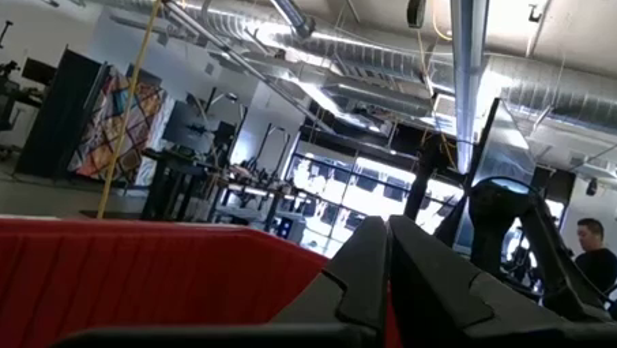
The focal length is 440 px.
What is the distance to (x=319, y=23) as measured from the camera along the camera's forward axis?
4.379 meters

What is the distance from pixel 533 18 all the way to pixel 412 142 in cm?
220.0

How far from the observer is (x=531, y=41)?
3428 mm

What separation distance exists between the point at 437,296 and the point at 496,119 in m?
1.157

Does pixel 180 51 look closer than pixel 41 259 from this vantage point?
No

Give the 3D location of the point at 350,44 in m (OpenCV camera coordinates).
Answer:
(0.431, -1.309, 4.385)

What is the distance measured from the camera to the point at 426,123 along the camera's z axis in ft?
16.831

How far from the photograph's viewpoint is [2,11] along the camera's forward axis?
523.5cm

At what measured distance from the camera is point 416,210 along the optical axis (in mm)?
1343

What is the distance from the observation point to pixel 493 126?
1102mm

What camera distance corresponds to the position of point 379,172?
5.063 meters

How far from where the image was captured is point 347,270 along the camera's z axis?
0.075 meters

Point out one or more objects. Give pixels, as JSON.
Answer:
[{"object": "person", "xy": [595, 259]}]

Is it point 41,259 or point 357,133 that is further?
point 357,133

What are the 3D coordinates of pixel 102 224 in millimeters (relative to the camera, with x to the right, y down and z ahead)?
(-180, 44, 404)

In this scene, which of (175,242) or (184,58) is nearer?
(175,242)

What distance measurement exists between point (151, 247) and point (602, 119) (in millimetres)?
4049

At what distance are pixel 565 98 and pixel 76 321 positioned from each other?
3957 mm
